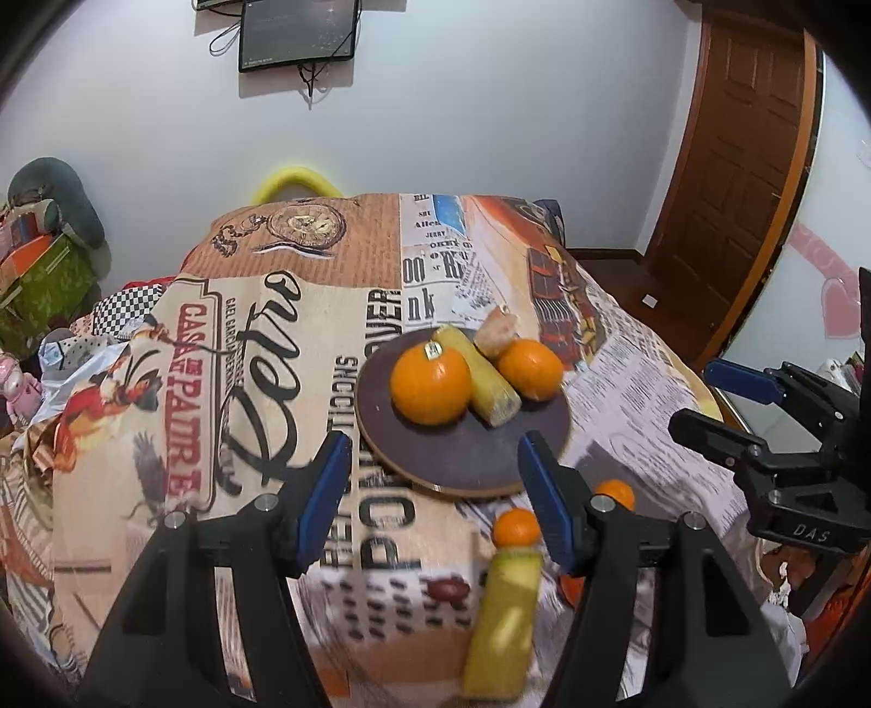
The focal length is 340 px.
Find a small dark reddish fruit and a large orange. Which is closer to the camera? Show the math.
Small dark reddish fruit: pixel (442, 589), depth ≈ 17.4 cm
Large orange: pixel (430, 379), depth ≈ 25.0 cm
Compare the depths: 17.4 < 25.0
Answer: small dark reddish fruit
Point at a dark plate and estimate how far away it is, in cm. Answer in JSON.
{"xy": [464, 458], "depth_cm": 25.9}
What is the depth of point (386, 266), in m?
0.459
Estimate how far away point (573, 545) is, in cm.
6.3
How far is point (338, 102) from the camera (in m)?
0.916
